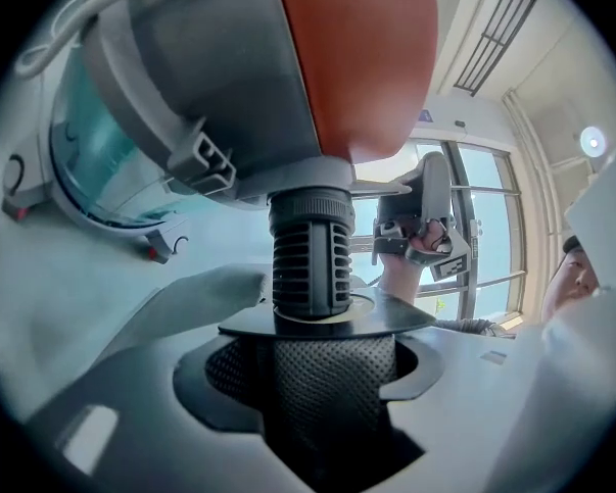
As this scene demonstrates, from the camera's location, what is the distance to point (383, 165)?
2.117 meters

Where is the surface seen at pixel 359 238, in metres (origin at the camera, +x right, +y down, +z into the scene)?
(0.748, -0.119, 2.185)

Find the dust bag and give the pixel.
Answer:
(400, 314)

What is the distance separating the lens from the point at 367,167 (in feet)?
7.125

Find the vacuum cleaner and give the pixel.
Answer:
(364,65)

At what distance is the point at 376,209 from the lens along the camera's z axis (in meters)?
2.147

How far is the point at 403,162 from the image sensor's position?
205.2cm

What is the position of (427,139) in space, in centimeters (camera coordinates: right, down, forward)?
(204.9, -183.8, 189.4)

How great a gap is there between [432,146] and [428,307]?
2736mm

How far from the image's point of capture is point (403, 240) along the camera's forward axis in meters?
0.196

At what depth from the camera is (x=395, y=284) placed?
0.240m

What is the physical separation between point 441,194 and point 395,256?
112 mm

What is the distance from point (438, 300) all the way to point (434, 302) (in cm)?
7.9

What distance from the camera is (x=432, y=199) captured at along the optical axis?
14.6cm

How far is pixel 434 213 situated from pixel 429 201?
1.6 centimetres

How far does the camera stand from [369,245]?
216.8 centimetres
